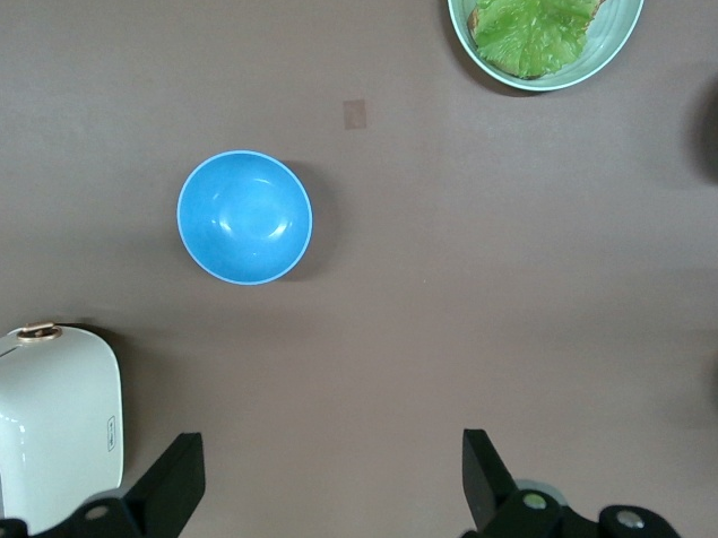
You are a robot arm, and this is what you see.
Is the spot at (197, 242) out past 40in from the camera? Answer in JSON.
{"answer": false}
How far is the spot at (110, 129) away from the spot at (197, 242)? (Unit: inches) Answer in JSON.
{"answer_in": 6}
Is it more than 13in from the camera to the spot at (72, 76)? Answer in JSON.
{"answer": true}
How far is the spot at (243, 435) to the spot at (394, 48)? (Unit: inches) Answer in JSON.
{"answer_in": 19}
